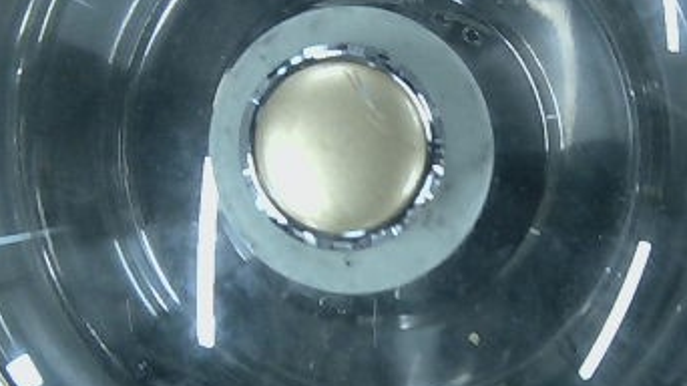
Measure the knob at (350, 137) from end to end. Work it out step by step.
Actual size ≈ 7.1 cm
Endpoints: (350, 5), (350, 294)
Size in pixels = 294 - 5 = 289 px
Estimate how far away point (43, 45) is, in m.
0.271
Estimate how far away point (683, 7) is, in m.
0.277
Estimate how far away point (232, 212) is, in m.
0.226
